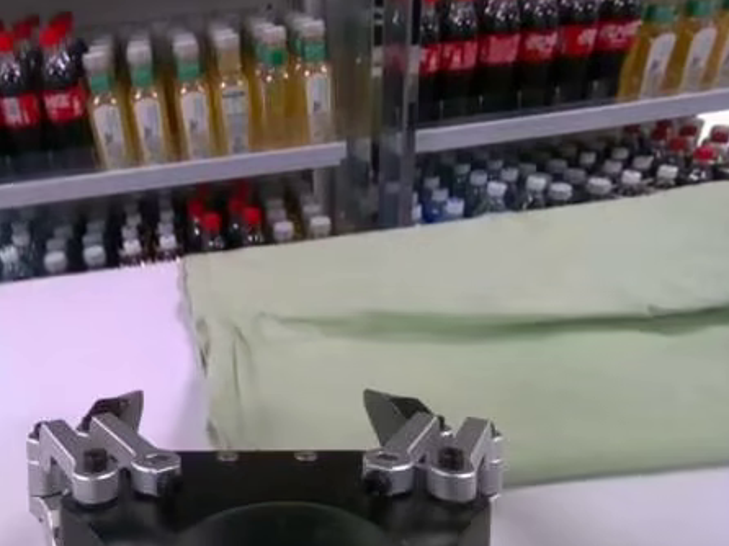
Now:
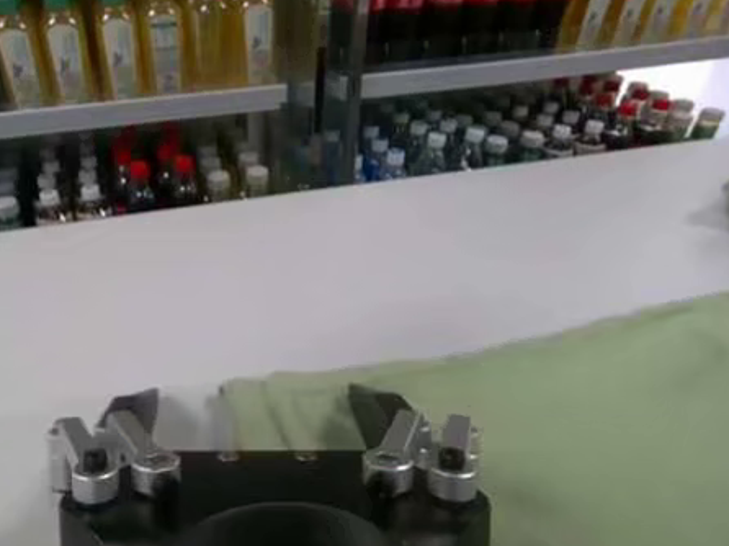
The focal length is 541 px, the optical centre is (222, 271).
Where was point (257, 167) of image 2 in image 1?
[319, 217]
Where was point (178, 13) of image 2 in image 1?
[246, 84]
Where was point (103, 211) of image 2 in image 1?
[179, 258]
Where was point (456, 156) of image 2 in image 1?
[518, 203]
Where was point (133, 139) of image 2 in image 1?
[206, 194]
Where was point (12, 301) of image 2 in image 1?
[104, 321]
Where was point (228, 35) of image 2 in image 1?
[291, 100]
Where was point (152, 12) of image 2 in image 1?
[223, 84]
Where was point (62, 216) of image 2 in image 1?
[143, 262]
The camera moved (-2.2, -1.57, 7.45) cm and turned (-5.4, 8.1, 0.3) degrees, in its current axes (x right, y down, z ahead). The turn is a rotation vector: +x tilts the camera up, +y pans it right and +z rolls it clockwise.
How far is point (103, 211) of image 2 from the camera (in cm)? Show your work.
In image 1: (179, 258)
Lens distortion: small
Without the rotation = (179, 258) rotated by (5.4, -8.1, -0.3) degrees = (100, 206)
Shift in y = 206 - 211 = -5 px, too small to triangulate
Depth by eye: about 91.6 cm
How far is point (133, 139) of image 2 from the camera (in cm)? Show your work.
In image 1: (206, 194)
Lens distortion: small
Without the rotation = (206, 194) rotated by (5.4, -8.1, -0.3) degrees = (127, 140)
Shift in x = 127 - 133 = -6 px, too small to triangulate
Depth by eye: about 100.6 cm
